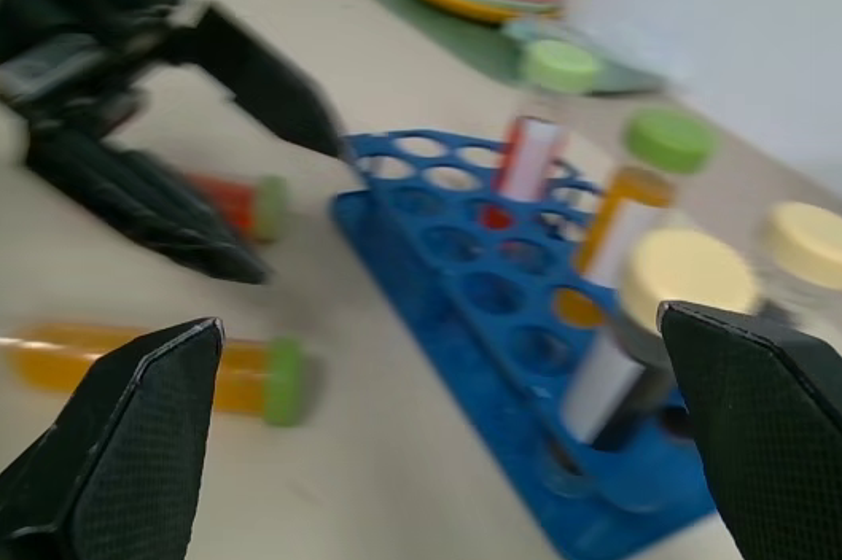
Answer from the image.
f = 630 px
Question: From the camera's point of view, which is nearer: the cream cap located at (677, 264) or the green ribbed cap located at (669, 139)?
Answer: The cream cap

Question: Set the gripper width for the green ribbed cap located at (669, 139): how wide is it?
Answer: 0.033 meters

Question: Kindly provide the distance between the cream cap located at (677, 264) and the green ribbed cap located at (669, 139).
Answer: 0.099 meters

